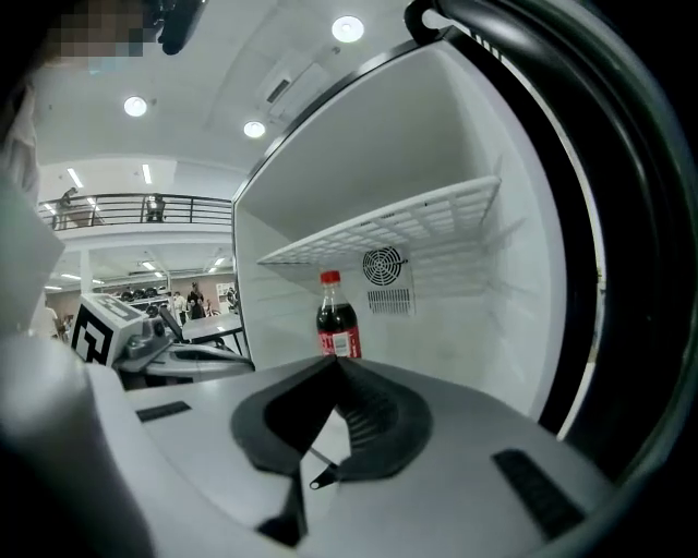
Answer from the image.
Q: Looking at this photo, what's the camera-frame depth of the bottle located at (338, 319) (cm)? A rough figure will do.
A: 22
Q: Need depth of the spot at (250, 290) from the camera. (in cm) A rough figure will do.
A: 29
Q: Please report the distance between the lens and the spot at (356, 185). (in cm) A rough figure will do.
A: 24
